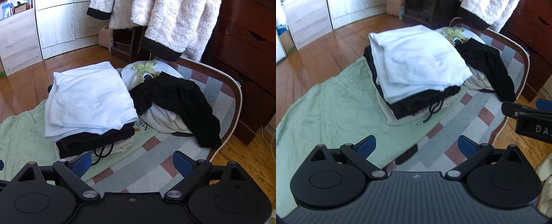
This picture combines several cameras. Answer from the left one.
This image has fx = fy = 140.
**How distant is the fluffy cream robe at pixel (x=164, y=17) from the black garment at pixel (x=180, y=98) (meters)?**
0.288

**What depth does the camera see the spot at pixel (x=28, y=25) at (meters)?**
0.846

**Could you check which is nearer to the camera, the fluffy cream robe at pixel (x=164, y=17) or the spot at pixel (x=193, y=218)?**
spot at pixel (x=193, y=218)

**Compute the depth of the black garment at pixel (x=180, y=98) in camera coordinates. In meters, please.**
0.486

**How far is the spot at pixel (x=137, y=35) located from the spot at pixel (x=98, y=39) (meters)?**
0.881

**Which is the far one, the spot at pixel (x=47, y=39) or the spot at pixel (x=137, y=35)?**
spot at pixel (x=47, y=39)

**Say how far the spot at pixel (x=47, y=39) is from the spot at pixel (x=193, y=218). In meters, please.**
1.621

